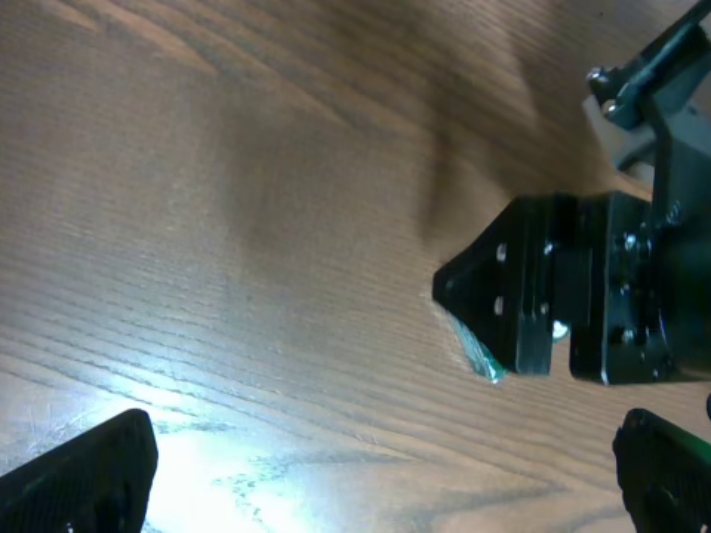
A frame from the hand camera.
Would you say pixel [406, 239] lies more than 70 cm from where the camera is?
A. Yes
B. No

B. No

